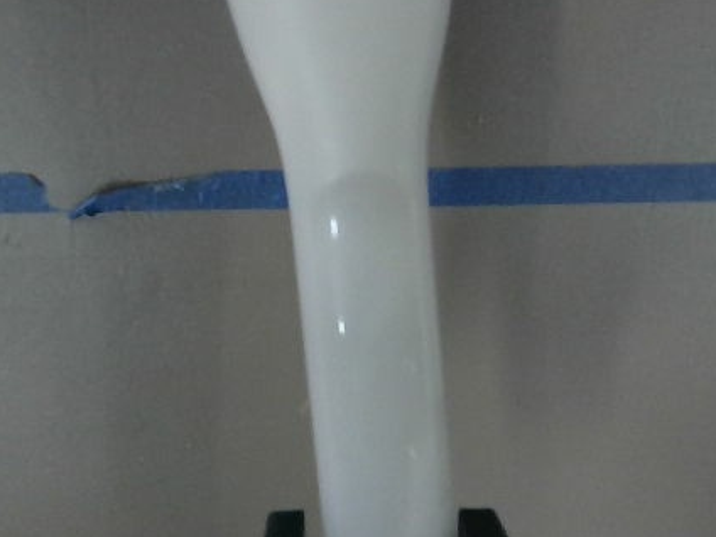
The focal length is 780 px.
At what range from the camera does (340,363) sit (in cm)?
12.8

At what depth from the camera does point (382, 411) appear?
129 millimetres

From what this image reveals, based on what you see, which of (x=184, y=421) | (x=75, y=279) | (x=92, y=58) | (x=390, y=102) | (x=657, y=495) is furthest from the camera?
(x=657, y=495)

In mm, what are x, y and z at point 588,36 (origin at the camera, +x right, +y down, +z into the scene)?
(51, -51, 176)

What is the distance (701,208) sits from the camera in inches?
7.84

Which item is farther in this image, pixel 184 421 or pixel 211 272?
pixel 184 421

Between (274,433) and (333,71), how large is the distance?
0.129 metres

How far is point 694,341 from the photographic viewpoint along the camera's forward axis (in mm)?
218

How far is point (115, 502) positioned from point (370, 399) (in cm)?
13.1

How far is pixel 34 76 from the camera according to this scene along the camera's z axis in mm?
169

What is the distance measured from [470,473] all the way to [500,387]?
3.1 centimetres

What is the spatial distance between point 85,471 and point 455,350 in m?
0.110

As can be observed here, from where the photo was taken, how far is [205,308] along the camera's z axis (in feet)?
0.653

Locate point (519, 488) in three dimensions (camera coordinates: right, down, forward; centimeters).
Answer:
(4.8, 6.6, 23.7)

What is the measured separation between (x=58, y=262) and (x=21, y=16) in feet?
0.192

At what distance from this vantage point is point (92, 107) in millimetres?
173

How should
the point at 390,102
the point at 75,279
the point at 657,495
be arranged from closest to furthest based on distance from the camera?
1. the point at 390,102
2. the point at 75,279
3. the point at 657,495

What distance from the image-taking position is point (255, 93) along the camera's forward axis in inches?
6.88

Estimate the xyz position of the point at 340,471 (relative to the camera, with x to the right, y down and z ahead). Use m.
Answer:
(-0.003, 0.034, 0.132)

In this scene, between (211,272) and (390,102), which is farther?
(211,272)

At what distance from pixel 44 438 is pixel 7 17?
0.371 feet

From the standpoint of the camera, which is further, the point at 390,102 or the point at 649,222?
the point at 649,222

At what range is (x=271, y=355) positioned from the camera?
0.681 feet
